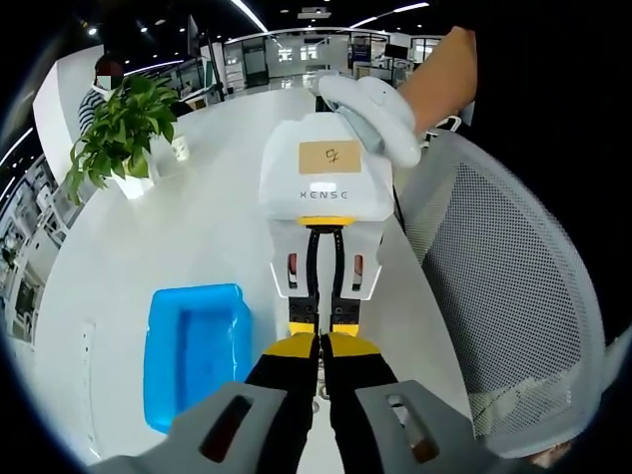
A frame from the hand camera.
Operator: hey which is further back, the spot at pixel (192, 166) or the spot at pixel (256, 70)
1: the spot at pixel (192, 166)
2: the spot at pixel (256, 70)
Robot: 2
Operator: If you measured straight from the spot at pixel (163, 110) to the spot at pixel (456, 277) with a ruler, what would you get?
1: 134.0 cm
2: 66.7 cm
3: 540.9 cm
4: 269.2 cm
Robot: 2
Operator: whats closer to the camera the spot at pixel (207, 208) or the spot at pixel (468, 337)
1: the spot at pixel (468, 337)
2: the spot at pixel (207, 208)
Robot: 1
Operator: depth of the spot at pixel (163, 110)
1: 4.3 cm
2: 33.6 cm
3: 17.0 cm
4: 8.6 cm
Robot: 2
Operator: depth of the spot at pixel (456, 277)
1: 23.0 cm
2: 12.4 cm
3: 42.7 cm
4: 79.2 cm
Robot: 1
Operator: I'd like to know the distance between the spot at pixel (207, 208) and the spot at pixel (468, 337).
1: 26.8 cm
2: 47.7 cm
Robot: 2
